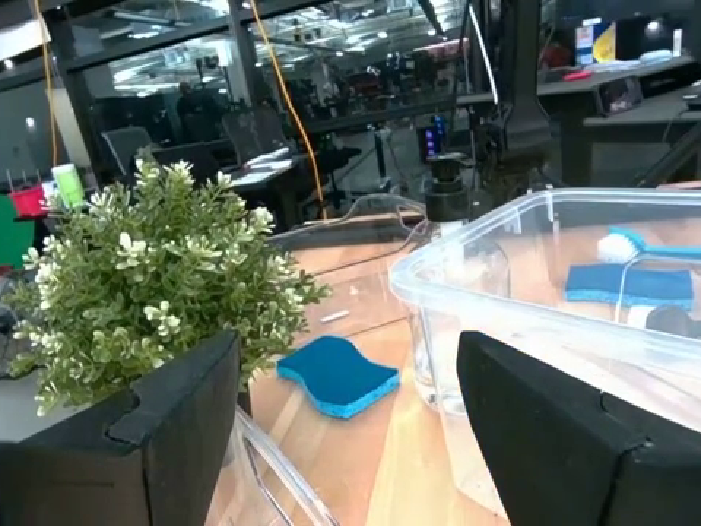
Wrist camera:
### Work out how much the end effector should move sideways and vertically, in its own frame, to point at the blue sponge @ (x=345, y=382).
right 2.0 centimetres and down 17.7 centimetres

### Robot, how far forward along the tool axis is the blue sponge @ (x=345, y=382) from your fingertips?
25.4 centimetres

